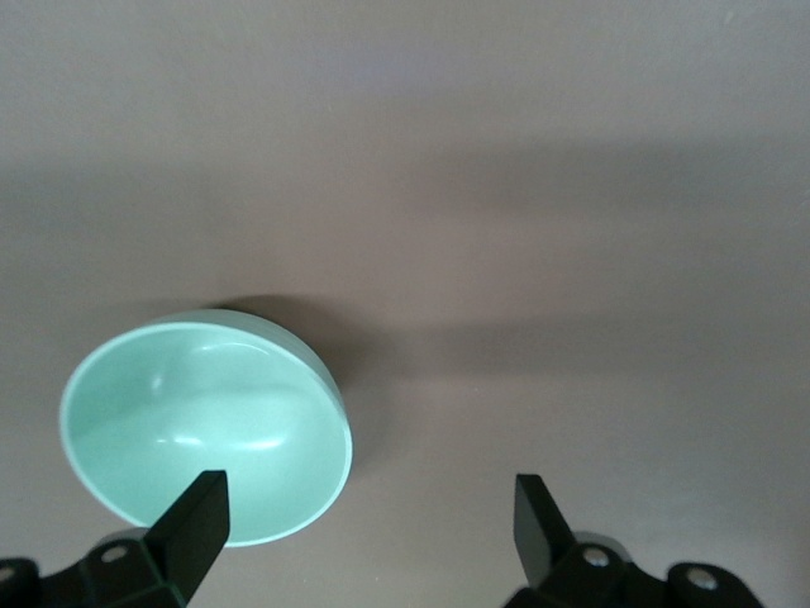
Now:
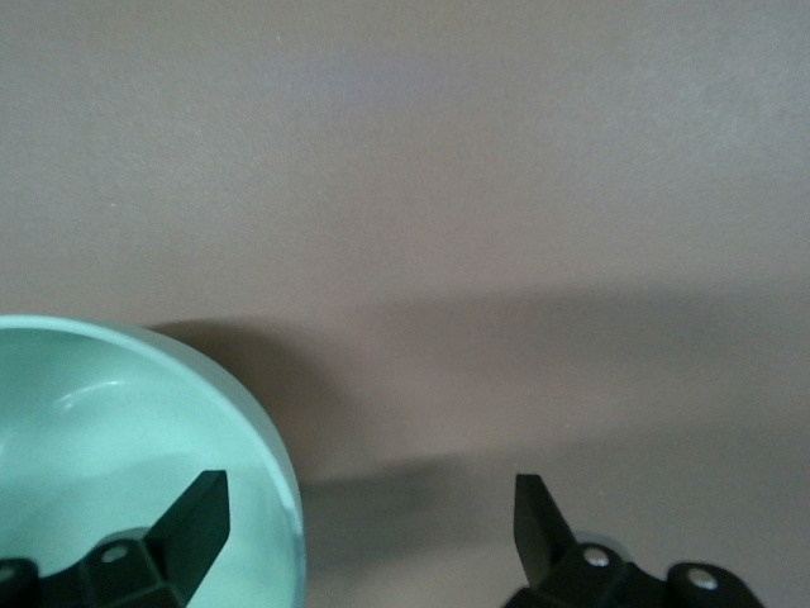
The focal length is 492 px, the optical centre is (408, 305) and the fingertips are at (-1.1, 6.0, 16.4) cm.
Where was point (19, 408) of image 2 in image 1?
[161, 362]
